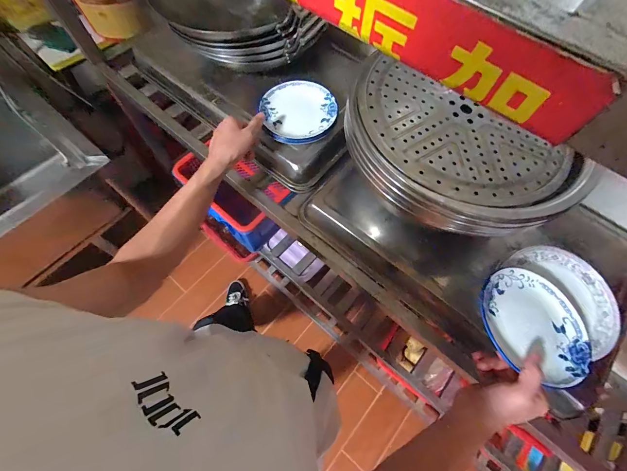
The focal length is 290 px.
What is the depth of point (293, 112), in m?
0.565
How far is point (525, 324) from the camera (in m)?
0.385
